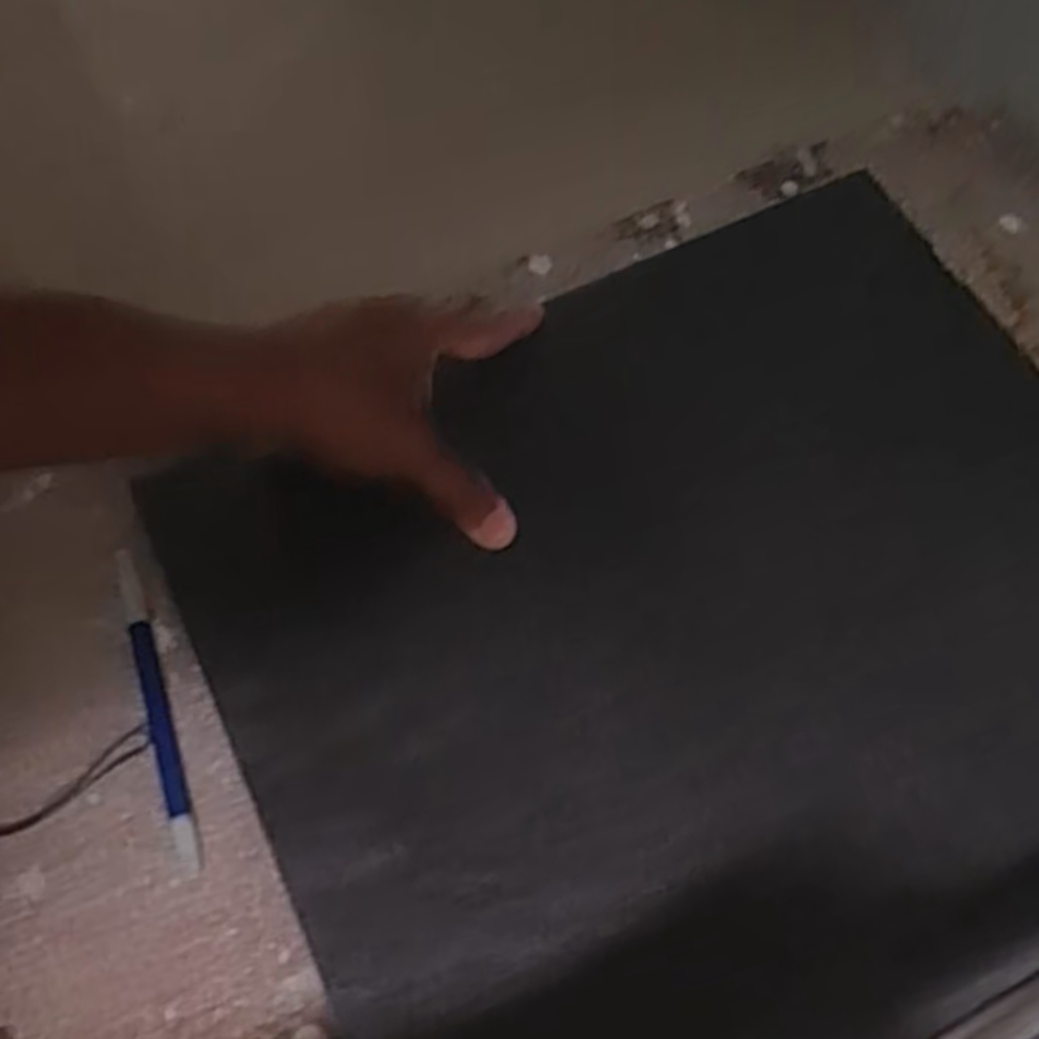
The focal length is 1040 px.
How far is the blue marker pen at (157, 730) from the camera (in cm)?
43.3
